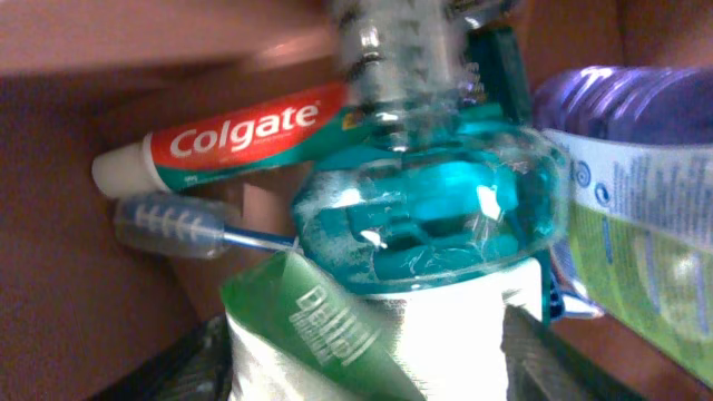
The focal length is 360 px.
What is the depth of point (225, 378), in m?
0.09
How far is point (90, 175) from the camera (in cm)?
11.8
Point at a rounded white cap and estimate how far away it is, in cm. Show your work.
Position in the image: (119, 168)
Edge pixels: (116, 149), (131, 194)
Span in the image = √((131 - 116)² + (194 - 149)²) = 47 px
Physical span ≈ 1.6 cm
Depth = focal length × physical span / span in the image = 360 × 1.6 / 47 = 12.3 cm
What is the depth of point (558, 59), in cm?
13.1
